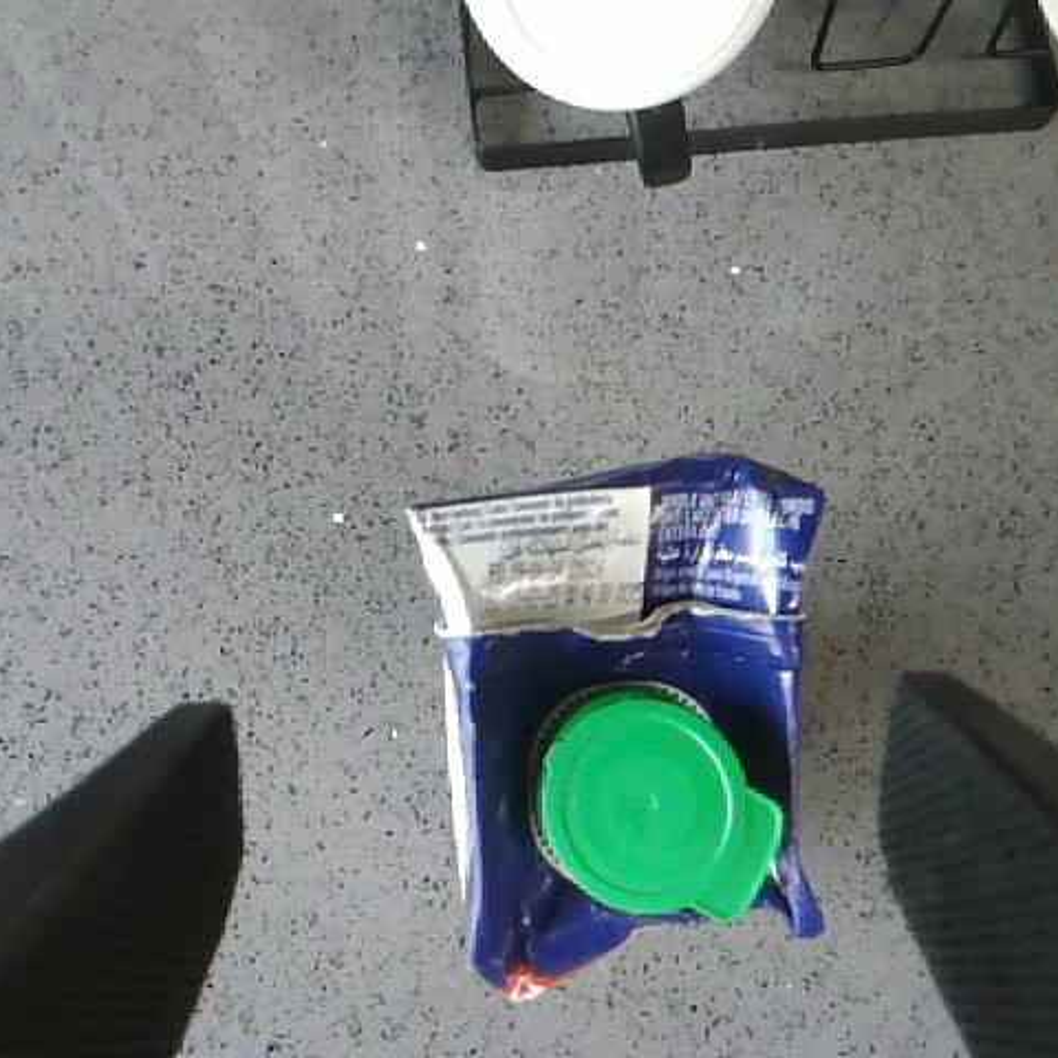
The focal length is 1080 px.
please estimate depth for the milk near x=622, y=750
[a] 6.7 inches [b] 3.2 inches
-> [a] 6.7 inches
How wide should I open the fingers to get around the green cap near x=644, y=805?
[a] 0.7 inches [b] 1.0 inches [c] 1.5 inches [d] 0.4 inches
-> [c] 1.5 inches
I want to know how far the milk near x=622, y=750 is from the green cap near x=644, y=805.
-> 0.4 inches
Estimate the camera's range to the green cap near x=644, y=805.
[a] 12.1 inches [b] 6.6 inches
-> [b] 6.6 inches
